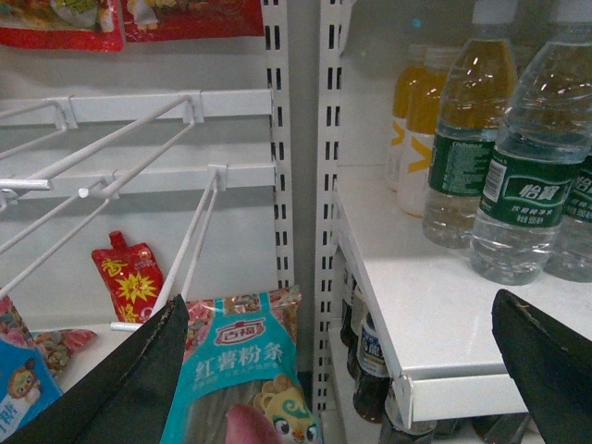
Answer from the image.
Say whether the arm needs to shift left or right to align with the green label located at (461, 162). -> right
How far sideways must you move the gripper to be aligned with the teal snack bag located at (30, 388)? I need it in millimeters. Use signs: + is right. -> -292
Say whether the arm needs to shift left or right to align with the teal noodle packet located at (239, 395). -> left
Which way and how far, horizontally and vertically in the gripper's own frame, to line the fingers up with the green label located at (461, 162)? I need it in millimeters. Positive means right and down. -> [136, 50]
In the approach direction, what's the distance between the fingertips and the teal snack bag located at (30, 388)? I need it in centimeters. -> 17.2
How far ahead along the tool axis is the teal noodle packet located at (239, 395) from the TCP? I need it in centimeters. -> 21.6
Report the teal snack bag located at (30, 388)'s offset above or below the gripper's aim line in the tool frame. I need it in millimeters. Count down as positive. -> 267
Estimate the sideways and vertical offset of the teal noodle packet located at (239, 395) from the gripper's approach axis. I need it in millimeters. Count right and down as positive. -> [-89, 342]
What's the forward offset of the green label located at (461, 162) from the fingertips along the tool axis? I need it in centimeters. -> 24.8
